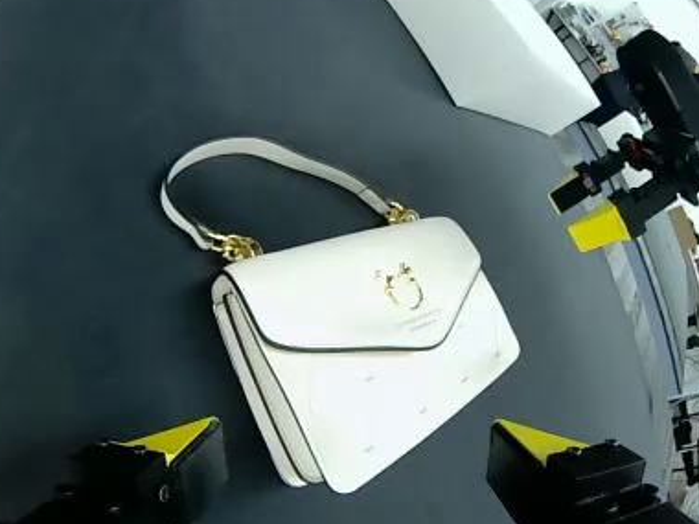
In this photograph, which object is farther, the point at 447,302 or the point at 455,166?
the point at 455,166

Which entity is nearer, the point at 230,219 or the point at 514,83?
the point at 230,219

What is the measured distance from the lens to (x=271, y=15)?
39.5 cm

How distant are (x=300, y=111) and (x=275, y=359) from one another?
0.822 ft

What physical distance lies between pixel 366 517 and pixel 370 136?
348 mm

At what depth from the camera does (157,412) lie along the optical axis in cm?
19.3

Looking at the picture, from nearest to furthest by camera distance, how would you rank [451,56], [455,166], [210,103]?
[210,103]
[455,166]
[451,56]

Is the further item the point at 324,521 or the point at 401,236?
the point at 401,236

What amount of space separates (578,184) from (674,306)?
4.248ft

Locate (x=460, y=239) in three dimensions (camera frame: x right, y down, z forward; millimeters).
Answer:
(91, -19, 312)

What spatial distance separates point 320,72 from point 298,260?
0.267 m

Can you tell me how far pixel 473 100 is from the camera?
1.679 feet

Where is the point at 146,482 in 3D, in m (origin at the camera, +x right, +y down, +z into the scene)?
(-0.042, 0.044, 0.062)

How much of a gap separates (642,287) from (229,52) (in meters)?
1.119

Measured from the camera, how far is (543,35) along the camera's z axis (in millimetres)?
570

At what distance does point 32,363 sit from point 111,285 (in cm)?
7.0

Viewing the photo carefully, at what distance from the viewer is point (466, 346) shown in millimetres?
266

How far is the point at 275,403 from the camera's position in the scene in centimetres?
19.1

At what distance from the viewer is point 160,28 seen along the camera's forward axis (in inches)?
11.81

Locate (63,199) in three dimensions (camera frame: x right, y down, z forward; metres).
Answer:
(-0.187, -0.045, 0.204)

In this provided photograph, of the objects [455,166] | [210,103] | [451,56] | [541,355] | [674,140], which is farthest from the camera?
[451,56]

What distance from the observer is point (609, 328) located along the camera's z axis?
58.2cm

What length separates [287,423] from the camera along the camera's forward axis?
0.187 meters
